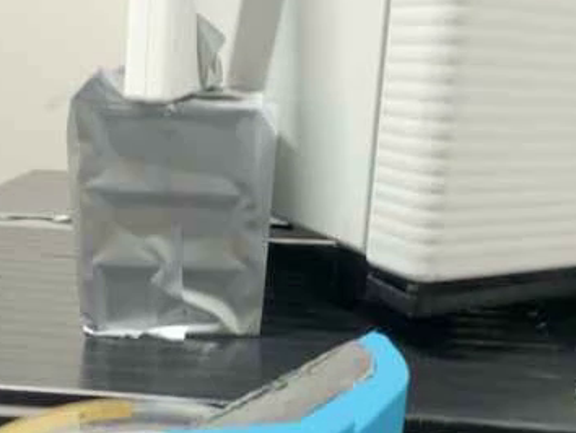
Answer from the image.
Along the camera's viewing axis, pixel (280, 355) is 12.8 inches out.
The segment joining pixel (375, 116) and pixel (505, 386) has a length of 5.2 inches.
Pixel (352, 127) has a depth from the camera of 13.6 inches.
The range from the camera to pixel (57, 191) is 27.1 inches.
